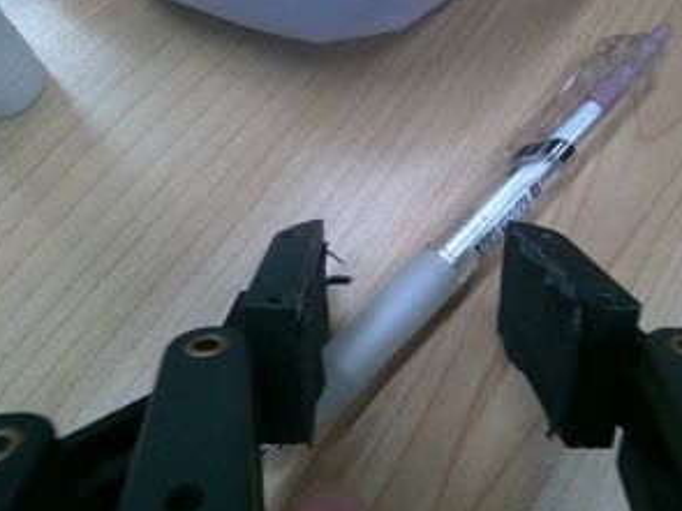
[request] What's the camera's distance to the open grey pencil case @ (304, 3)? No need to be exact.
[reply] 0.12 m
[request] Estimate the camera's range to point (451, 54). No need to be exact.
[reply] 0.14 m
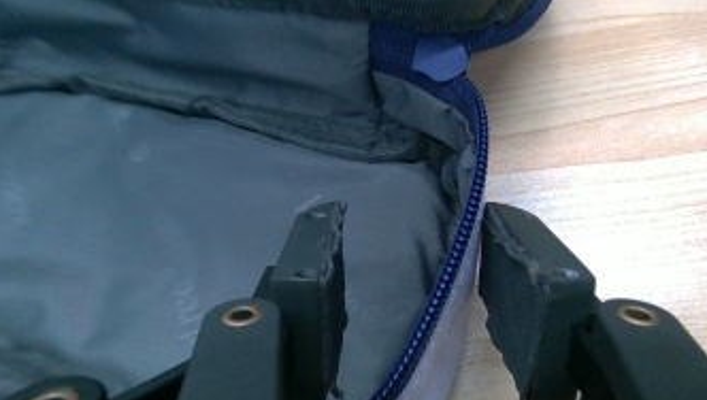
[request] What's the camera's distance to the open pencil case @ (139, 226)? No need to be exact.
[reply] 0.13 m
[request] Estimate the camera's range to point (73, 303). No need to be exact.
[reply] 0.12 m
